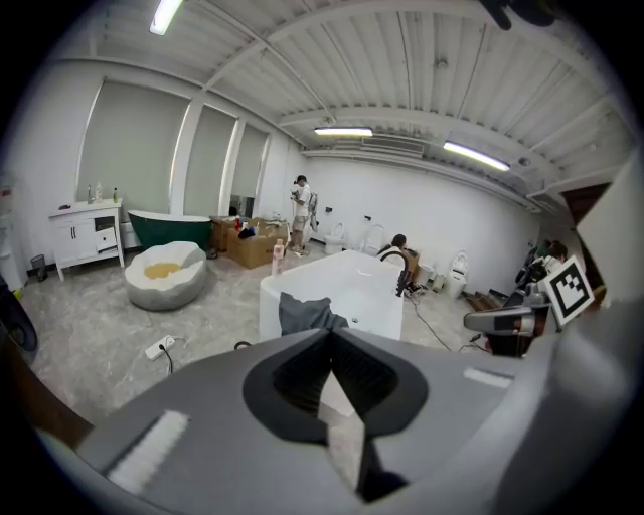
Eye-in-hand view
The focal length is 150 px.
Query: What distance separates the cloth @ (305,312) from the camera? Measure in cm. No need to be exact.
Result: 54 centimeters
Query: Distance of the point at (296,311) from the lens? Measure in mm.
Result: 554 millimeters
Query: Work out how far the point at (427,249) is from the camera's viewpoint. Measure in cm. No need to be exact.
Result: 316 centimeters
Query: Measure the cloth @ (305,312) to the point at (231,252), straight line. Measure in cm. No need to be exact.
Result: 204 centimeters
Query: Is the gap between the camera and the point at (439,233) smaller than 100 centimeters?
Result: No
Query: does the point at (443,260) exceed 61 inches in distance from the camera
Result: Yes
